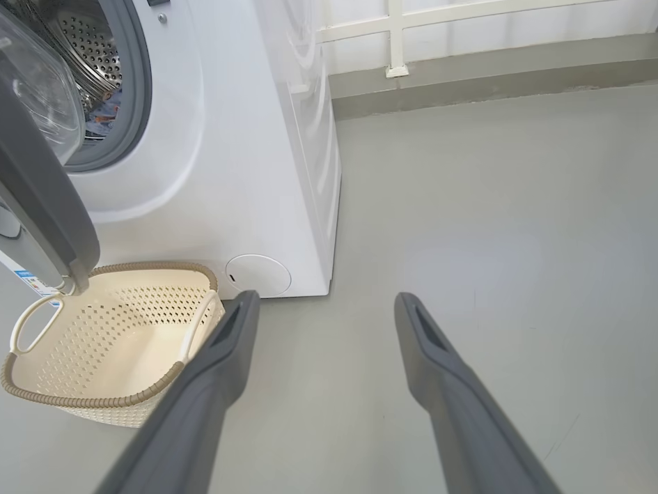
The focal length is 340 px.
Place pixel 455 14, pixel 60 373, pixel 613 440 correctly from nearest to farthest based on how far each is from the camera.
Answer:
pixel 613 440
pixel 60 373
pixel 455 14

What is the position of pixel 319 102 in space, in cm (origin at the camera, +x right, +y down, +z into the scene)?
(-1.5, -24.0, 56.3)

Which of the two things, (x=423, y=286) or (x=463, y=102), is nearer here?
(x=423, y=286)

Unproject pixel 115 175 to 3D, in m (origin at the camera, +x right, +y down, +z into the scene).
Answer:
(-0.288, -0.097, 0.444)

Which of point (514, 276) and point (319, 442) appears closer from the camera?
point (319, 442)

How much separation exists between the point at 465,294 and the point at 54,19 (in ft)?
2.78

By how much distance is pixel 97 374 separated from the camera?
536 mm

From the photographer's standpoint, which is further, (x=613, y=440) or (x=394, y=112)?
(x=394, y=112)

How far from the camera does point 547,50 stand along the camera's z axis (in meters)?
1.02

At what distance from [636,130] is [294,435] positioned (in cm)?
97.7

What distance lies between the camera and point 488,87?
102.7 cm

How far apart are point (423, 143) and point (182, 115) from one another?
70.1 centimetres

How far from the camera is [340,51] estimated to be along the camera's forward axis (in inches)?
41.36

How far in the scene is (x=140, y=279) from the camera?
1.754ft

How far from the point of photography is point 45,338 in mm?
474

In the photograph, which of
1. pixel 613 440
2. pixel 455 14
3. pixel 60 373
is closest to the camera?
pixel 613 440

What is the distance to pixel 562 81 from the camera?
986 mm

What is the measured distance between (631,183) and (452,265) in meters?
0.40

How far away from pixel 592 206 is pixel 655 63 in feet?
2.10

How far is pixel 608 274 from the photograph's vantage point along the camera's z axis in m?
0.51

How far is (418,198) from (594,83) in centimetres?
71.6

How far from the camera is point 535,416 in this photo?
389 millimetres

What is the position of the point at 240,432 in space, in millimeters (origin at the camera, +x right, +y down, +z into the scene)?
(-113, 237, 431)
